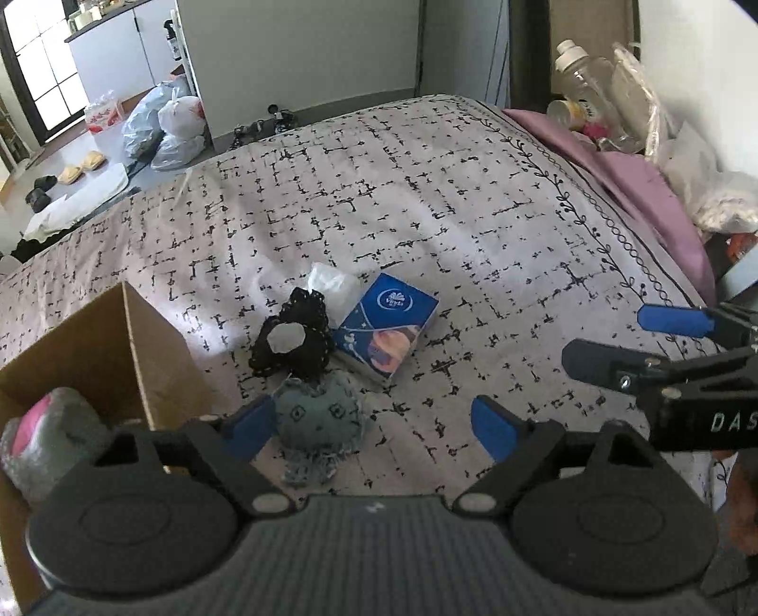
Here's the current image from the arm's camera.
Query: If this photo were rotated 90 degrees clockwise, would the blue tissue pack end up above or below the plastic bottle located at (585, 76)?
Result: above
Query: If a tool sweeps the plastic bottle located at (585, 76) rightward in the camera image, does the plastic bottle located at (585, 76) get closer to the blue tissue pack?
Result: no
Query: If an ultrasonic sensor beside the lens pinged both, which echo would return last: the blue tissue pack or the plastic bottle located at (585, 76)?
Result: the plastic bottle
